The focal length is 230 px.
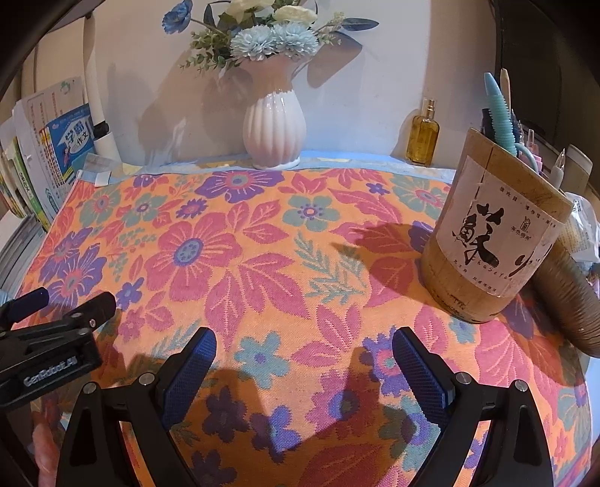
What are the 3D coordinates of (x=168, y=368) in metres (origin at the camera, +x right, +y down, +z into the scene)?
(-0.051, 0.039, 0.070)

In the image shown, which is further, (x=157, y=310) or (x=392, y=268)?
(x=392, y=268)

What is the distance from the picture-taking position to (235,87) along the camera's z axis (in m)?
0.299

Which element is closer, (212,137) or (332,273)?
(332,273)

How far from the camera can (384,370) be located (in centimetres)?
12.3

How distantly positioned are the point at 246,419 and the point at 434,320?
14.0 cm

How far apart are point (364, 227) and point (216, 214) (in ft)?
0.500

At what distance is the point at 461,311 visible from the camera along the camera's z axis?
140mm

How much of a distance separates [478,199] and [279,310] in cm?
14.5

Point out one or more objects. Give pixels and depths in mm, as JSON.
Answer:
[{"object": "white ribbed vase", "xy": [271, 139], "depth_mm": 269}, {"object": "amber bottle", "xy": [423, 139], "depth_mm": 335}, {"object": "counter", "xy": [410, 172], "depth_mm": 324}, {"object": "bamboo pen holder", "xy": [495, 240], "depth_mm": 100}, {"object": "floral towel", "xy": [262, 262], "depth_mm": 183}]

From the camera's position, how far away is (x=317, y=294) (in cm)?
16.3

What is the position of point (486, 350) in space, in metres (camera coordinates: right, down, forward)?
(0.137, 0.064, 0.123)

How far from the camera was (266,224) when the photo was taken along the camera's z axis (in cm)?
21.9

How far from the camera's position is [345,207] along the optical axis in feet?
0.789

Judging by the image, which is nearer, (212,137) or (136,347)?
(136,347)

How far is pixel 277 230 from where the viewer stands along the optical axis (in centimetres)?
21.2

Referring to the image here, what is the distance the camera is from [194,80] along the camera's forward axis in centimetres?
27.7

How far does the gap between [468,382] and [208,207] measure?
0.269 metres
